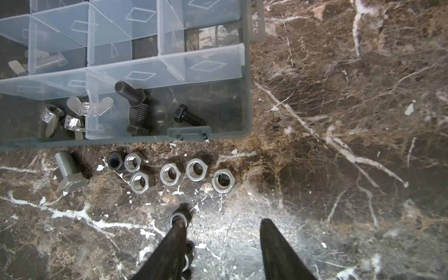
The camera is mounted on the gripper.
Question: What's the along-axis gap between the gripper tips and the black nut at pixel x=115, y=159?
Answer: 105mm

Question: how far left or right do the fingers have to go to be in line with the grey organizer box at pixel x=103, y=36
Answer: 123mm to the left

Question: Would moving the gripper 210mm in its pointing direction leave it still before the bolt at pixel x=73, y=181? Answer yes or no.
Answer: no

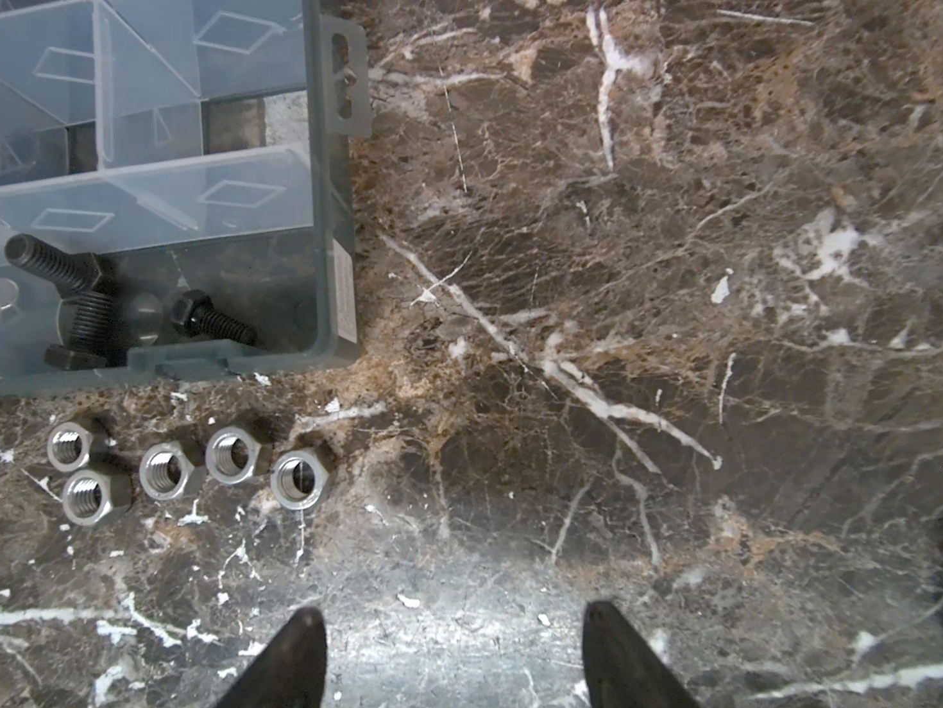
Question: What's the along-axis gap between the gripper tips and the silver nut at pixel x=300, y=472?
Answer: 96mm

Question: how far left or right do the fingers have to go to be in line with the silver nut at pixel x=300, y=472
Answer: 68mm to the left

